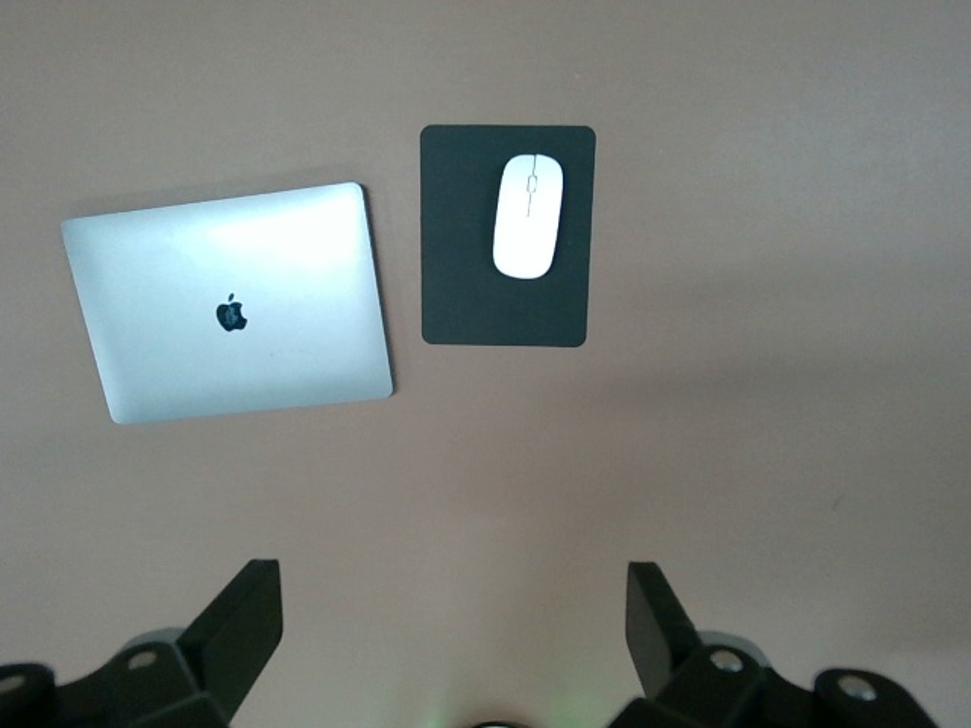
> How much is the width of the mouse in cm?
5.8 cm
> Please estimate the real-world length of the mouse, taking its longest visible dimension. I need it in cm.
11.4 cm
